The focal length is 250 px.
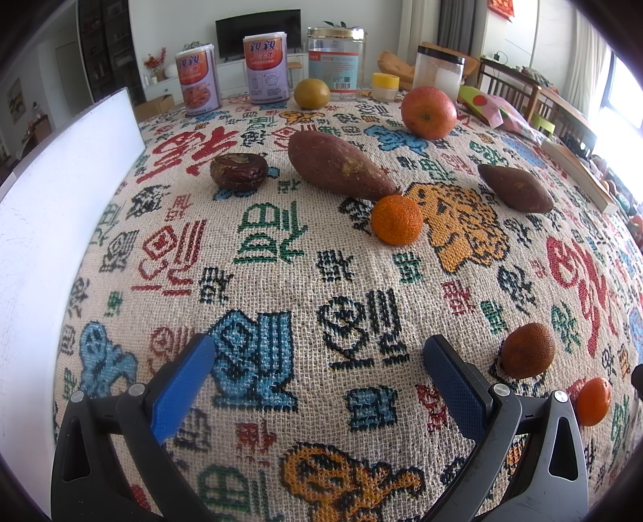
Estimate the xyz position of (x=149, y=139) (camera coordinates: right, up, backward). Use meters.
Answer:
(-0.265, 0.199, -0.284)

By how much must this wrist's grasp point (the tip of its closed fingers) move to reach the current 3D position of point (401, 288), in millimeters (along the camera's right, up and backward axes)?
(46, 22, -2)

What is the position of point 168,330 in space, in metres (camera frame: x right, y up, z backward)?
(-0.083, -0.036, -0.115)

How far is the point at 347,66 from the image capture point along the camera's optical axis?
28.0 centimetres

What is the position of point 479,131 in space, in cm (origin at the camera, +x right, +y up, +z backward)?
(26.8, 22.5, -30.4)

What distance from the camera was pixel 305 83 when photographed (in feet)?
0.895

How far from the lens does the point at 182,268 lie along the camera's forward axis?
0.460ft

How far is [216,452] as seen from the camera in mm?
81

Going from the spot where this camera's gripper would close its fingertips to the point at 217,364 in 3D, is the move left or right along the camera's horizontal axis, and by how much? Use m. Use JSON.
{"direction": "left", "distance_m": 0.049}

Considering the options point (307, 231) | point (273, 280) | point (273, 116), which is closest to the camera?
point (273, 280)

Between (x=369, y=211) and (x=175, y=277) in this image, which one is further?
(x=369, y=211)

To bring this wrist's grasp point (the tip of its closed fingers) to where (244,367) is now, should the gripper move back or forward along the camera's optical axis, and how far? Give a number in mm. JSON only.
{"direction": "back", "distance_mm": 24}

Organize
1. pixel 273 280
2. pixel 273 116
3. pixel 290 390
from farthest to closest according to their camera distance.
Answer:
1. pixel 273 116
2. pixel 273 280
3. pixel 290 390

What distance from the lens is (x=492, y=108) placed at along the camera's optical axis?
0.969ft

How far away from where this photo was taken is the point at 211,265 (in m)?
0.141

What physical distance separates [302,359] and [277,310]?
29 mm

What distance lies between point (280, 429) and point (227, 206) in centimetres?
15.2

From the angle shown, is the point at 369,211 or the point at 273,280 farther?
the point at 369,211

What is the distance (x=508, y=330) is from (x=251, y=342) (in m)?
0.147

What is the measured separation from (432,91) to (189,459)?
1.214 feet

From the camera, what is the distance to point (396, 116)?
0.299 meters

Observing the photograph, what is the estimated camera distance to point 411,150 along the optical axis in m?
0.230

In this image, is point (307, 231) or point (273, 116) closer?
point (307, 231)

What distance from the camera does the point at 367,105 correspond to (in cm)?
32.0

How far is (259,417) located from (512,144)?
51.0cm

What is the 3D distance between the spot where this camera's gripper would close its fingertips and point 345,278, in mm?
32

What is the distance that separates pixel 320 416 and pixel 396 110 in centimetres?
40.0
